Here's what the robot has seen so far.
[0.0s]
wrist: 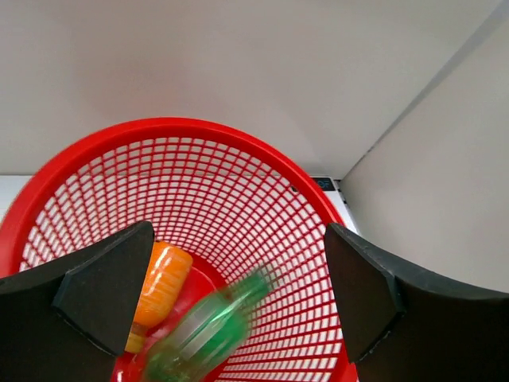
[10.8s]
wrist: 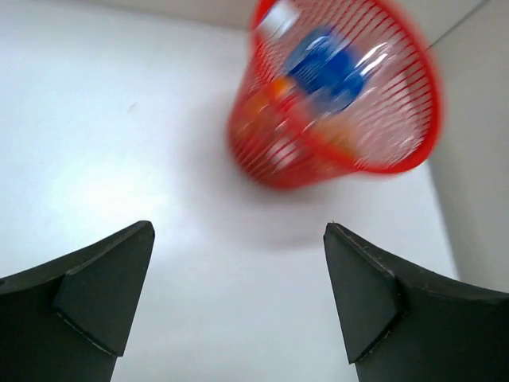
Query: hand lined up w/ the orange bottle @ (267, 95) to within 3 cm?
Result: no
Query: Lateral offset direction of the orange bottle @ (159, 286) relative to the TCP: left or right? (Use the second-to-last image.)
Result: left
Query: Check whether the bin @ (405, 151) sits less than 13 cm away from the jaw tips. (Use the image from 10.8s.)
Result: no
